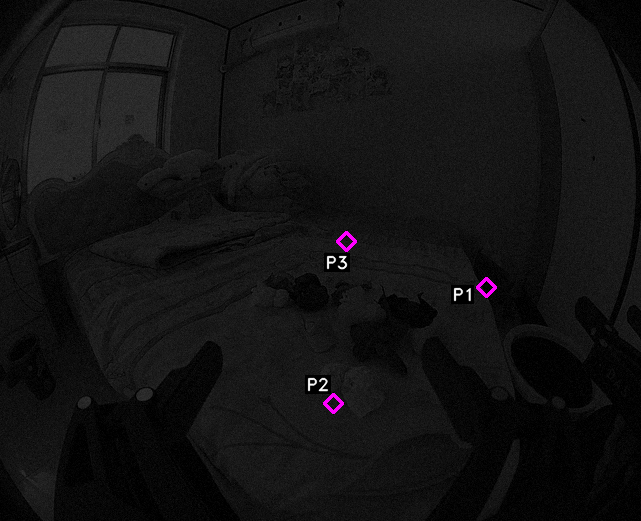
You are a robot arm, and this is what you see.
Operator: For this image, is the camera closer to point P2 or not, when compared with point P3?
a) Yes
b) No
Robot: a
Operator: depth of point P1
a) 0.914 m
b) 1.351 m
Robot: b
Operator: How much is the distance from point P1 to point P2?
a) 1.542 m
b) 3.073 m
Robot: a
